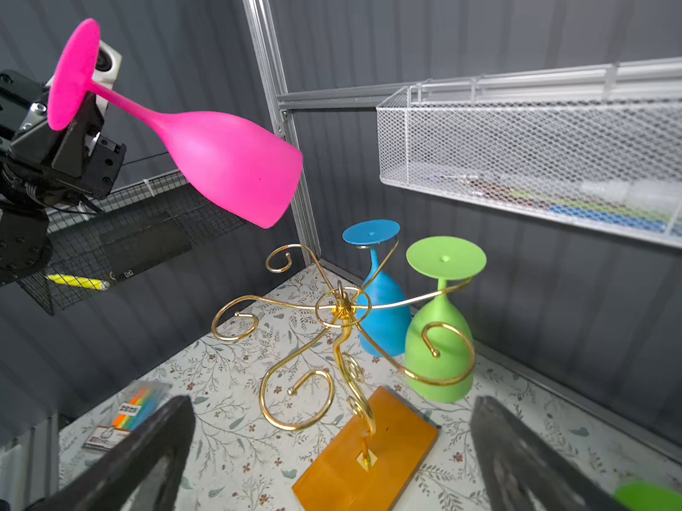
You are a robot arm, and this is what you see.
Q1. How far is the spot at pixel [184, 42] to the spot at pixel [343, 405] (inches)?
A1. 30.3 inches

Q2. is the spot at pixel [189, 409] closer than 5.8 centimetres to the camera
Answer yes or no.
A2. No

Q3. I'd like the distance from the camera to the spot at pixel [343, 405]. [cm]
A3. 55.1 centimetres

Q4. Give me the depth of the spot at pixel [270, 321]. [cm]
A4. 76.3 centimetres

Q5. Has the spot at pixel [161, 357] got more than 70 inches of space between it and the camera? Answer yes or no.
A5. No

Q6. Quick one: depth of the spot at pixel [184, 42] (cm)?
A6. 59.2 centimetres

